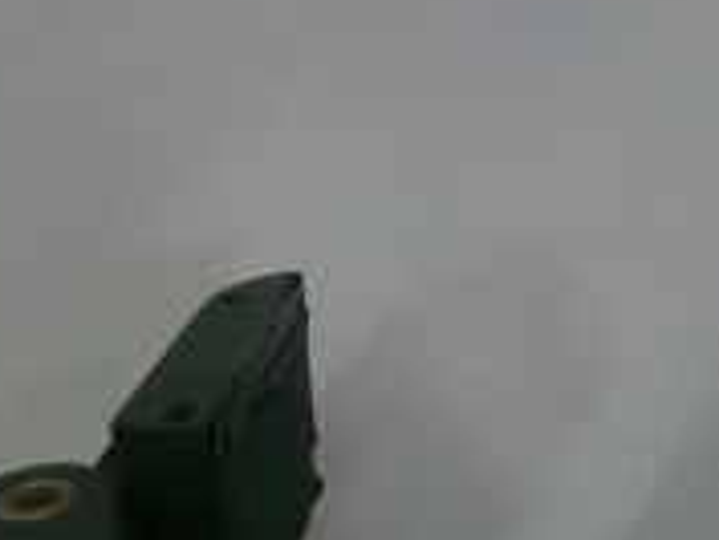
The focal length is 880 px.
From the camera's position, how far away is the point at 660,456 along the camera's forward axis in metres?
0.131

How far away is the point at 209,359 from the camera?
84 millimetres

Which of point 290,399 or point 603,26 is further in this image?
point 603,26

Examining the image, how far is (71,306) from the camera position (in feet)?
0.434

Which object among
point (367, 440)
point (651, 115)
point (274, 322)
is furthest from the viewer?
point (651, 115)

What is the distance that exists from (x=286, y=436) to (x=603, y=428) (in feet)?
0.196

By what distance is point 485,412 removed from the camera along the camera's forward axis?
13.1 centimetres

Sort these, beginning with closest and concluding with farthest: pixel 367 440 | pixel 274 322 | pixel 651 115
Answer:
pixel 274 322
pixel 367 440
pixel 651 115

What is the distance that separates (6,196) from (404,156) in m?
0.059

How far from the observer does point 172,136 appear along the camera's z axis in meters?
0.143

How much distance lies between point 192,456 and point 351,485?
0.057 metres

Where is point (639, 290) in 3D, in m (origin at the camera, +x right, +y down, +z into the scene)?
(0.046, 0.003, 0.141)

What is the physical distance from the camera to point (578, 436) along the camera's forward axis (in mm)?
131

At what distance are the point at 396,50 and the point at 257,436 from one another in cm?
8.8

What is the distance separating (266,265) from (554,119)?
2.17 inches

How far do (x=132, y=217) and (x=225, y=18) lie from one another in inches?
1.48

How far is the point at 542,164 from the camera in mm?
147

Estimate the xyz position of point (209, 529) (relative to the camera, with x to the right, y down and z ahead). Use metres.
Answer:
(-0.012, 0.022, 0.074)

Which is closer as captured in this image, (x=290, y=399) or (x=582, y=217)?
(x=290, y=399)

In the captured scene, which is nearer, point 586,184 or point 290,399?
point 290,399

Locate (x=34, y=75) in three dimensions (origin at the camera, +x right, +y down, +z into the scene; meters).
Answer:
(-0.049, -0.029, 0.145)

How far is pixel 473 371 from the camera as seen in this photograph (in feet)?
0.438

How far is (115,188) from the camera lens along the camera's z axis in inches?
5.49
